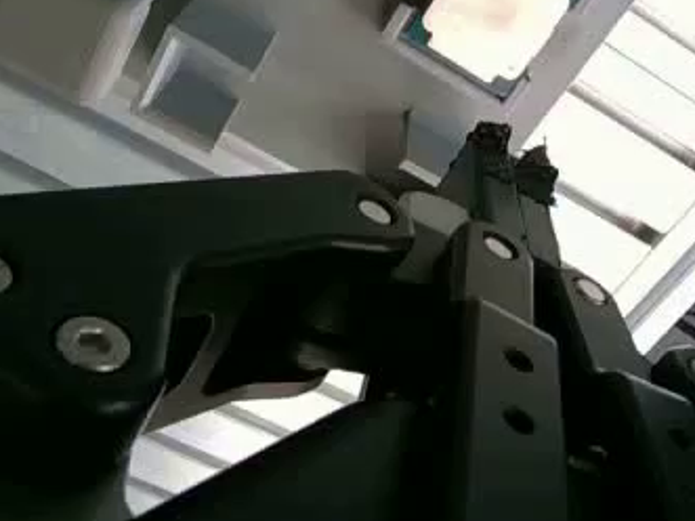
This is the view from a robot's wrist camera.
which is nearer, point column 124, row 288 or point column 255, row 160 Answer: point column 124, row 288
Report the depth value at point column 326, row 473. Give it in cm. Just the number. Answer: 7.7
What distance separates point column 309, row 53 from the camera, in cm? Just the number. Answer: 32.7
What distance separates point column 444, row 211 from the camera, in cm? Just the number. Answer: 13.5
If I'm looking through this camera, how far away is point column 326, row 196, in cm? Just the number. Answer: 11.1
